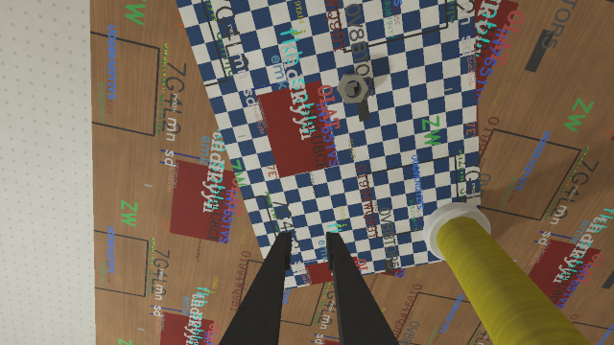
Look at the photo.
Q: How much distance separates the camera from the nut at x=361, y=91 in millimeters?
A: 385
Q: From the camera's viewpoint, is the surface at x=335, y=83 closer in than the surface at x=392, y=285?
A: yes
Q: Which sits further from the lens, the surface at x=94, y=139 or the surface at x=84, y=88?
A: surface at x=84, y=88
Q: So how far away from us is the surface at x=440, y=288 in this picture in millimeters?
A: 519
